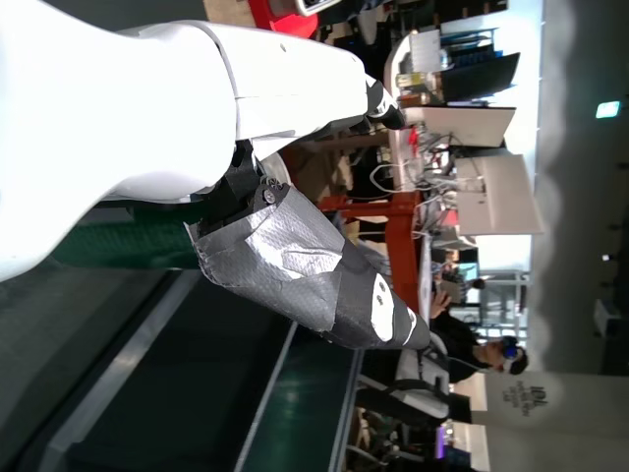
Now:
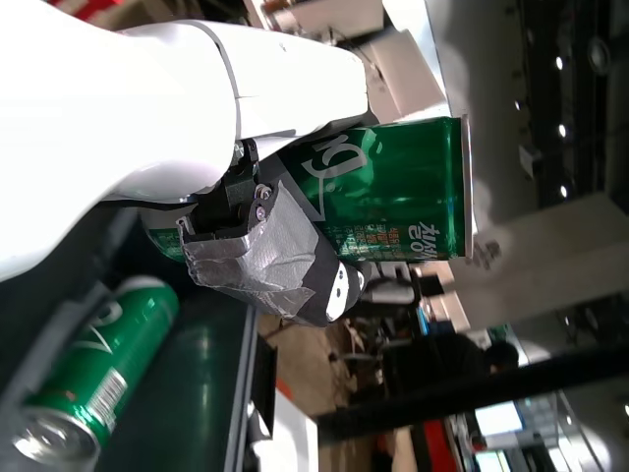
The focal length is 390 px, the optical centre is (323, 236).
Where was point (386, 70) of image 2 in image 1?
[491, 185]
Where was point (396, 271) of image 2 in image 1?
[436, 381]
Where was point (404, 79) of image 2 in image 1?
[506, 199]
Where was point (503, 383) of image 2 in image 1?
out of view
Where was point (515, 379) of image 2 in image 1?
out of view
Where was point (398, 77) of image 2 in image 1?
[500, 195]
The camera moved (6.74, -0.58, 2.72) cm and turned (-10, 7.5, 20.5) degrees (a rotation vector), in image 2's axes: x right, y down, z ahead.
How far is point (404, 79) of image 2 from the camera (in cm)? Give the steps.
Same point in image 1: (506, 199)
Lens distortion: small
With the camera's turn undone = (506, 199) rotated by (10, -7.5, -20.5) degrees = (419, 80)
Disparity in x = 419 - 404 = 15 px
Pixels from centre = 419 - 323 = 96 px
Depth = (focal length × move right - pixels from centre × move ahead) / disparity = (390 × 6.74 - 96 × 2.72) / 15 = (2628.6 - 261.12) / 15 = 2367.48 / 15 = 157.8 cm
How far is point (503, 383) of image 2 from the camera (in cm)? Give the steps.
Same point in image 1: out of view, so can't triangulate
Estimated depth ≈ 54.7 cm
